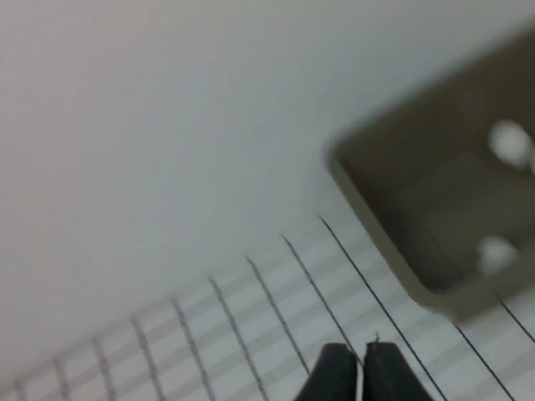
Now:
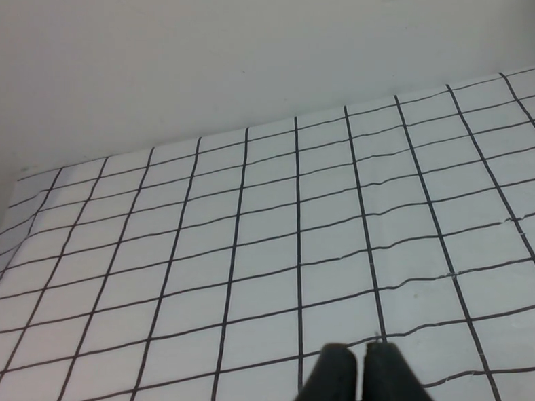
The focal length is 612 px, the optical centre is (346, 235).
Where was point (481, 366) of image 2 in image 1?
out of view
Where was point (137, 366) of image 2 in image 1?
out of view
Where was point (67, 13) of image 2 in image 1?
out of view
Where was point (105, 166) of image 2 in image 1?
[23, 398]
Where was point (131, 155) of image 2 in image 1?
[41, 379]
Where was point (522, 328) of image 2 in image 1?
out of view
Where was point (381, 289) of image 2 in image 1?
out of view
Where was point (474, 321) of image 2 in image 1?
out of view
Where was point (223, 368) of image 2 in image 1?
out of view
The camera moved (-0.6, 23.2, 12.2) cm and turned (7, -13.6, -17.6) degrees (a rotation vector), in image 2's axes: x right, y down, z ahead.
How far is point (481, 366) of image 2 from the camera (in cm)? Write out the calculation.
In image 1: out of view, so can't triangulate
Estimated depth: about 30.1 cm
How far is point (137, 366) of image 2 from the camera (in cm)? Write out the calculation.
In image 1: out of view, so can't triangulate
Estimated depth: about 35.5 cm
